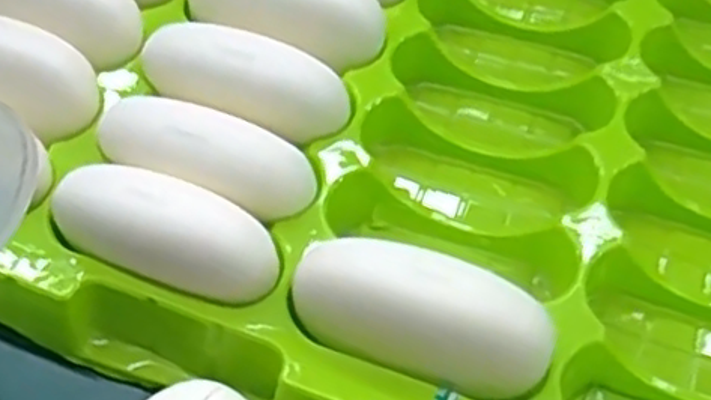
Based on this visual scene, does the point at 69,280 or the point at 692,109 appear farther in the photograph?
the point at 692,109

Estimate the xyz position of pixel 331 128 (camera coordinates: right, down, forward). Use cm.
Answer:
(-0.8, -2.3, 29.2)

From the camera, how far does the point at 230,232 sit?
0.809ft

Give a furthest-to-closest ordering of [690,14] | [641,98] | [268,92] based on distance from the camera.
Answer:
1. [690,14]
2. [641,98]
3. [268,92]

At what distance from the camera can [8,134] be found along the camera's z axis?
175mm

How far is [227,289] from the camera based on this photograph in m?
0.250

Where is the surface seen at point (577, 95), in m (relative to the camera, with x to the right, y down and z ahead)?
(0.072, -0.034, 0.311)

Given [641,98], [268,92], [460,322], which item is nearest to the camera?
[460,322]

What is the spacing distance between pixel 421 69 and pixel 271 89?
6.1 centimetres

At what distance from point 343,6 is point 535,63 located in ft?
0.266

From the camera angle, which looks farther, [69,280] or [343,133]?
[343,133]

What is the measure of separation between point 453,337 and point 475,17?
140mm

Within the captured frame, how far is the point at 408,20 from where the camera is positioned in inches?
12.58

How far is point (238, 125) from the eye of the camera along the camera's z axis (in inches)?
10.52

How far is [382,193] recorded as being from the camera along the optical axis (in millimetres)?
292

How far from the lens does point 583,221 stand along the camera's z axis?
27.3 centimetres

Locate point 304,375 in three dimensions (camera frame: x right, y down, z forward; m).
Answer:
(-0.014, 0.045, 0.242)

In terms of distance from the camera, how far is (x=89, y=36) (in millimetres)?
300

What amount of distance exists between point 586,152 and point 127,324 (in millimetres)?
146

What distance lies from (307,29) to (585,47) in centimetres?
10.4

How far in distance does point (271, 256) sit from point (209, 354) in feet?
0.104

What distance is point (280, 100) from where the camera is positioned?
0.279 m

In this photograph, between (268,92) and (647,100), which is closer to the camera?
(268,92)
